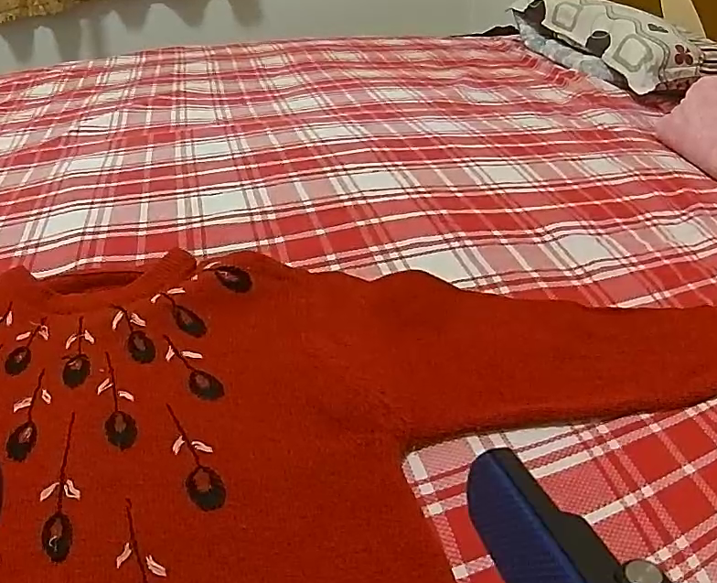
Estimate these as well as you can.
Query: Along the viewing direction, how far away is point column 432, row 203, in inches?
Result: 21.7 in
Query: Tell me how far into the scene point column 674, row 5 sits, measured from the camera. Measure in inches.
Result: 44.1 in
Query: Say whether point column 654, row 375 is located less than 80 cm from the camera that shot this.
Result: yes
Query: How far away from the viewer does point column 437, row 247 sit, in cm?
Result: 48.5 cm
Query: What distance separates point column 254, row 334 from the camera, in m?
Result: 0.378 m
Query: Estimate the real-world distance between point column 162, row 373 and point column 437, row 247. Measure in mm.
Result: 258 mm
